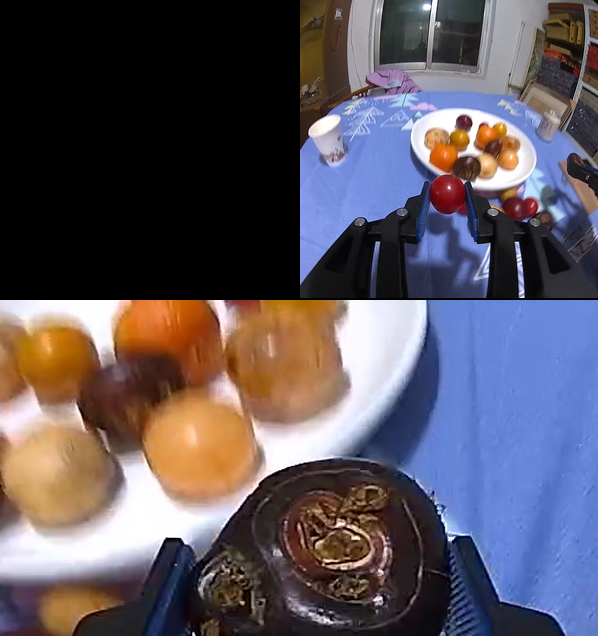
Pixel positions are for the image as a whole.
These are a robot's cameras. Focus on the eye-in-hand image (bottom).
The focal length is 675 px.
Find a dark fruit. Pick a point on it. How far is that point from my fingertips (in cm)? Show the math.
Where the fingertips would meet: pixel (326, 571), depth ≈ 12.9 cm
Dark fruit: pixel (323, 586), depth ≈ 10.2 cm
Forward = object depth − fingertip depth = 10.2 − 12.9 = -2.7 cm
Right of the fingertips ≈ -0.1 cm
Down from the fingertips ≈ -0.5 cm
Straight-line distance = √(forward² + right² + down²) = √((-2.7)² + (-0.1)² + (-0.5)²) = 2.7 cm
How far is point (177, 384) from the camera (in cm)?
24.5
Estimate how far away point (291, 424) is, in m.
0.251
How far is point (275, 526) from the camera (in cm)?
11.0
